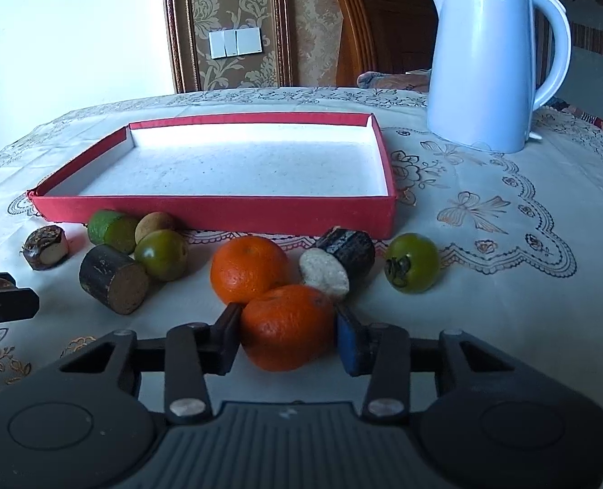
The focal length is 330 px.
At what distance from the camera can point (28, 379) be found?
0.051 metres

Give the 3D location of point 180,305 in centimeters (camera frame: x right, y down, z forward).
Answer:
(-6.8, 3.5, 18.2)

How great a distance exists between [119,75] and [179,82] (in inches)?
7.78

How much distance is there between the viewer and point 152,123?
0.381 m

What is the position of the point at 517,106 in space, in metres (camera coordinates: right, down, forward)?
(0.273, -0.167, 0.333)

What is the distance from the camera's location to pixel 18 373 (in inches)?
5.19

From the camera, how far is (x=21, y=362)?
0.138 m

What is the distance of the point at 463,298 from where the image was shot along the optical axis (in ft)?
0.583

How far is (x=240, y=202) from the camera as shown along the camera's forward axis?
0.216m

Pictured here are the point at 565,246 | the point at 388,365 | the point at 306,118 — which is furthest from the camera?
the point at 306,118

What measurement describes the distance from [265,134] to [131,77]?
2.518ft

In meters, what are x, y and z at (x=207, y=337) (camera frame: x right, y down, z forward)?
(-0.029, 0.029, 0.099)

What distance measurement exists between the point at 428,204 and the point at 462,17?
257mm

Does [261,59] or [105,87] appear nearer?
[105,87]

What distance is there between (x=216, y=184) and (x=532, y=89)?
0.407 m

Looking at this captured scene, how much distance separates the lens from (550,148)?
0.379m

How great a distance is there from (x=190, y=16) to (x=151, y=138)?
0.686m

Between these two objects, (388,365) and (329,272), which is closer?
(388,365)

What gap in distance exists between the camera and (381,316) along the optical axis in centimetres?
17.3

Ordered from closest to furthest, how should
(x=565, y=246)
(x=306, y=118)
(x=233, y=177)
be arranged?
(x=565, y=246)
(x=233, y=177)
(x=306, y=118)

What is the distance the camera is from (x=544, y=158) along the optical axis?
34.6 cm

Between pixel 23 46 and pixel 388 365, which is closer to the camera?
pixel 388 365

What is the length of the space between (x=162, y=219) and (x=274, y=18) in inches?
40.44
